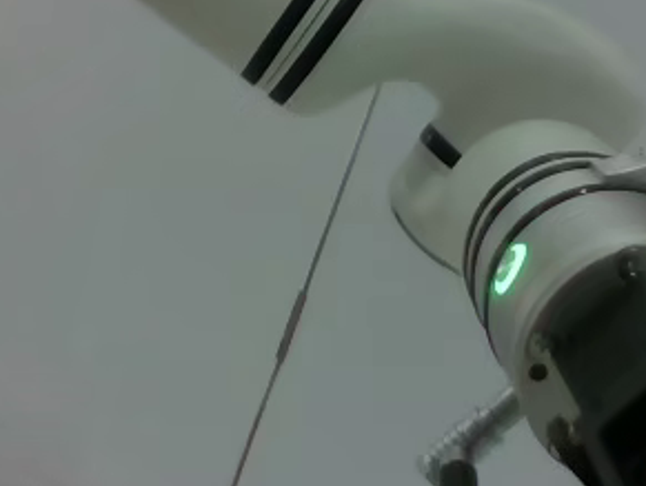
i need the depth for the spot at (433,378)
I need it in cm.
79.5
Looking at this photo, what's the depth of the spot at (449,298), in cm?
79.2
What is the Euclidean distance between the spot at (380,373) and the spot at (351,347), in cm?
2.4
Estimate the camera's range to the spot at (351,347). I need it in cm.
78.7
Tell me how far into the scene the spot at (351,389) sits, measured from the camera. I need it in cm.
78.9
